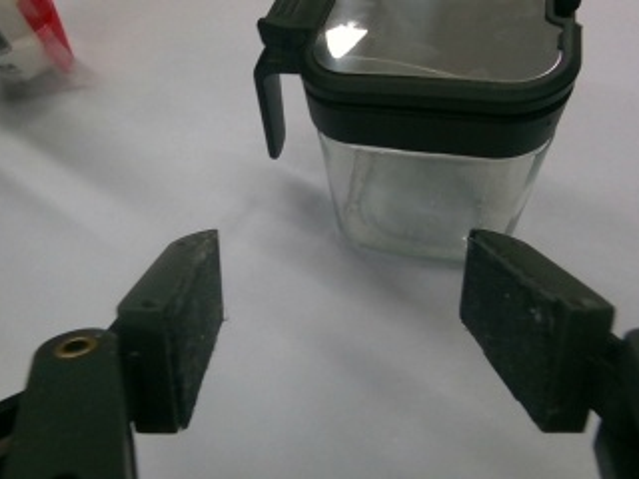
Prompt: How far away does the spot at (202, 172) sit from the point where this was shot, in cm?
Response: 22.8 centimetres.

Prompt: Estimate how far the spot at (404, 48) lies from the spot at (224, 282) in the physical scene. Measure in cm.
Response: 12.1 centimetres.

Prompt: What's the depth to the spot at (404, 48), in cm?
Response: 11.8 centimetres.

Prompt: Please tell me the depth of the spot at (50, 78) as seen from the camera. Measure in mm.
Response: 293 millimetres.

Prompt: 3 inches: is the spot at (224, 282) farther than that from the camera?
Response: Yes.

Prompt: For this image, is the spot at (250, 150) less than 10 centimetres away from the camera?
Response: No.

